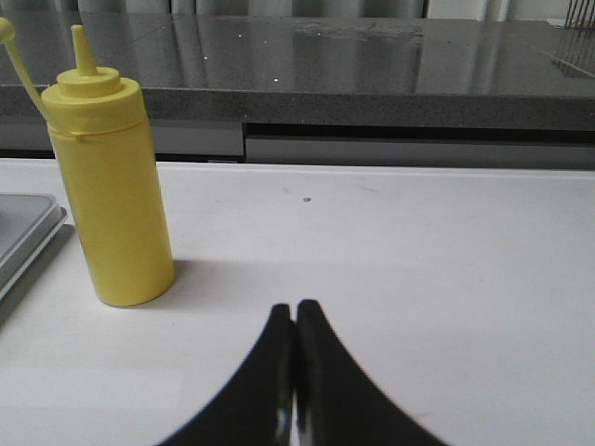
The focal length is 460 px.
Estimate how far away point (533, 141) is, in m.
0.57
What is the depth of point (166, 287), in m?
0.37
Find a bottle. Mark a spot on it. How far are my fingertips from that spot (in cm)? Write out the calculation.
Where the fingertips would meet: pixel (306, 337), depth ≈ 11.7 cm
Bottle: pixel (94, 111), depth ≈ 27.7 cm
Forward = object depth − fingertip depth = 27.7 − 11.7 = 16.0 cm
Right of the fingertips ≈ -12.3 cm
Down from the fingertips ≈ -9.2 cm
Total distance = √(forward² + right² + down²) = √(16.0² + (-12.3)² + (-9.2)²) = 22.2 cm
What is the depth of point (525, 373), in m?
0.30
